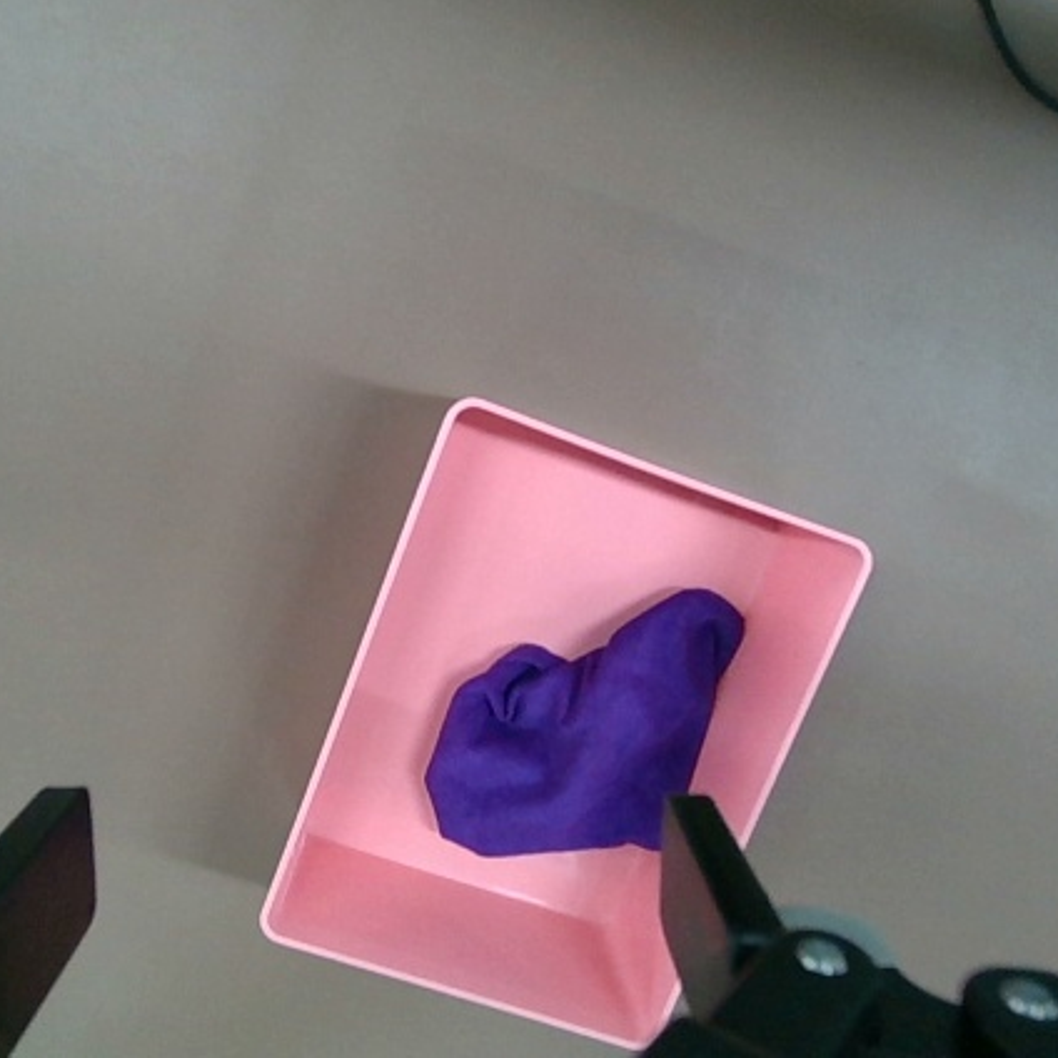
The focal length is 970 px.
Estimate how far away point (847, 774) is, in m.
0.638
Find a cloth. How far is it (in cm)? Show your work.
Position in the image: (560, 757)
Endpoints: (473, 679), (694, 758)
Span in pixels = √((694 − 473)² + (758 − 679)²) = 235 px
Actual span ≈ 14.4 cm
Distance from the camera = focal length × actual span ÷ span in pixels = 970 × 14.4 ÷ 235 = 59.4 cm
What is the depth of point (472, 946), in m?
0.582
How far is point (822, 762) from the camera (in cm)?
63.6
